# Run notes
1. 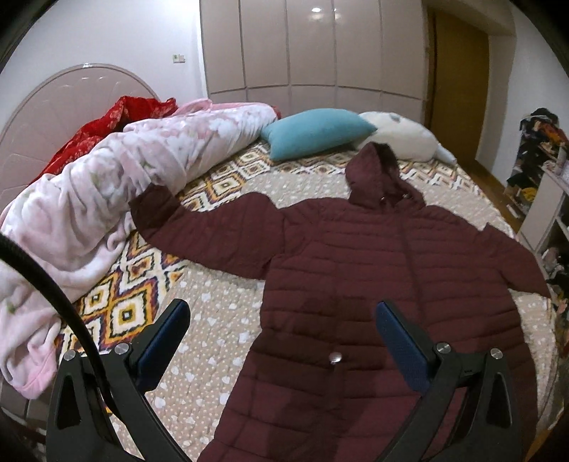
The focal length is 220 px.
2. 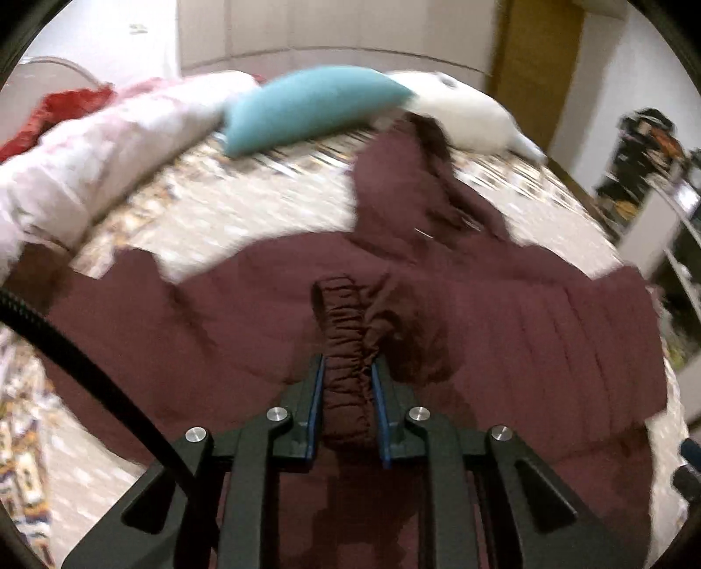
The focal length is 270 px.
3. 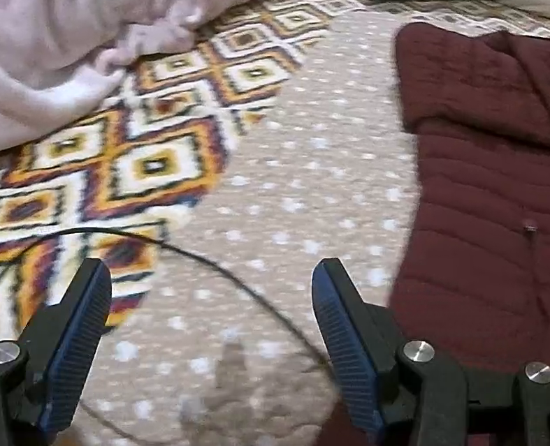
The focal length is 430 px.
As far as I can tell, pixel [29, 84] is 17 inches from the camera.
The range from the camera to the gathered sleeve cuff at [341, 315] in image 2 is 5 inches.
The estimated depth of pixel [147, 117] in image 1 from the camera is 36 inches.
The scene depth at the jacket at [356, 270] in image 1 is 14 inches.
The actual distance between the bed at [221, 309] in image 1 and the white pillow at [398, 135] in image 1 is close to 35 inches.
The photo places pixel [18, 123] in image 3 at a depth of 17 inches.
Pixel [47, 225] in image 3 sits 14 inches from the camera.
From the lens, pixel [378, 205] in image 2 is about 11 inches away.
